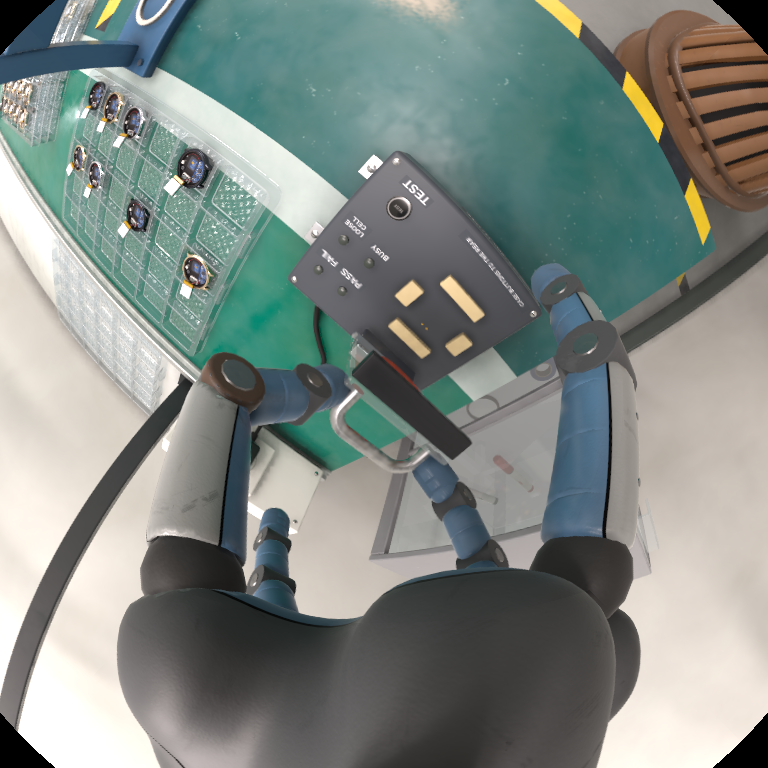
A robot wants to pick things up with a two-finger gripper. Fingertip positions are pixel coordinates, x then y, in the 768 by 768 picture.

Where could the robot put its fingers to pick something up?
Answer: [[193, 137], [197, 198]]

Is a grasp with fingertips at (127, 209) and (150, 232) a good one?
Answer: Yes

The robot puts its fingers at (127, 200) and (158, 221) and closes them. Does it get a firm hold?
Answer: Yes

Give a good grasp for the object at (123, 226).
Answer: [[128, 197], [150, 234]]

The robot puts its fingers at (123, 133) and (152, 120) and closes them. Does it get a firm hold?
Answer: Yes

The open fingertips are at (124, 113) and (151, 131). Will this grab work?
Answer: Yes

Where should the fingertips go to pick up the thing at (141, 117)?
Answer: [[135, 153], [141, 97]]

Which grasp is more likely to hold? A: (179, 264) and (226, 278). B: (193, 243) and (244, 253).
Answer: A

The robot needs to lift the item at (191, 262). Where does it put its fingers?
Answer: [[194, 295], [202, 245]]

